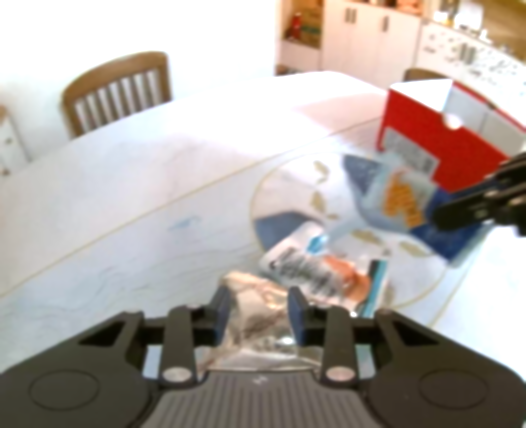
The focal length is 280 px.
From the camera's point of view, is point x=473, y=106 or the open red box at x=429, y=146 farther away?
Point x=473, y=106.
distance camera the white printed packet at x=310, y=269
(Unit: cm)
24.5 centimetres from the camera.
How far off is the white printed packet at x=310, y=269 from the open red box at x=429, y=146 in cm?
About 25.7 centimetres apart.
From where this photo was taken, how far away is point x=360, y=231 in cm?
Looks like 29.6 centimetres.
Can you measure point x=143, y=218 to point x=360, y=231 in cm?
Roughly 25.3 centimetres in a straight line.
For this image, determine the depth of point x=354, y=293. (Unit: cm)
23.0 centimetres, roughly.
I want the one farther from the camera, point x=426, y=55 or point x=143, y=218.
That would be point x=426, y=55.
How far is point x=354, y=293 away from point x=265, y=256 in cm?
Straight line: 9.0 centimetres.
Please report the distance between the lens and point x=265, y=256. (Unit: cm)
Maybe 26.3 centimetres.
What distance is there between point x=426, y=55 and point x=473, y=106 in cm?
Looks like 168.5 centimetres.
